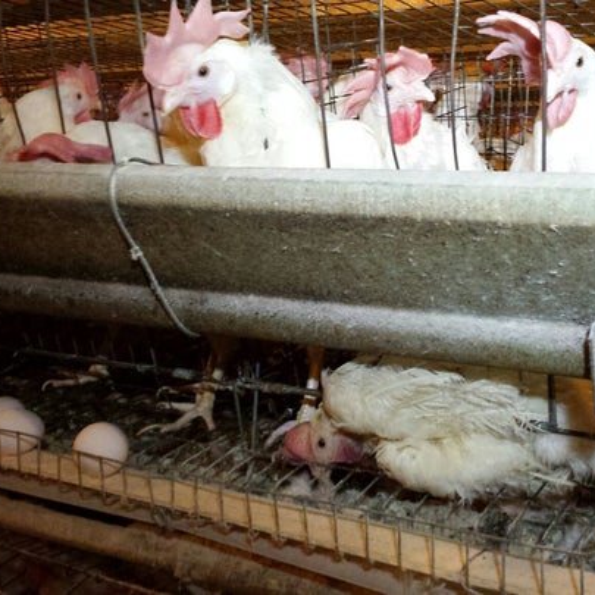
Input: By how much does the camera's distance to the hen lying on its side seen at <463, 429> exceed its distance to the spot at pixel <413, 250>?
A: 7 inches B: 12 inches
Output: A
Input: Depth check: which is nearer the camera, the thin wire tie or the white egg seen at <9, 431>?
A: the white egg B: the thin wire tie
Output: B
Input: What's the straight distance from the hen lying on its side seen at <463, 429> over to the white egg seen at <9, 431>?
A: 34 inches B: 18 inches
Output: B
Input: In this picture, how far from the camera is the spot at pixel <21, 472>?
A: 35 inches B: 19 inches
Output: A
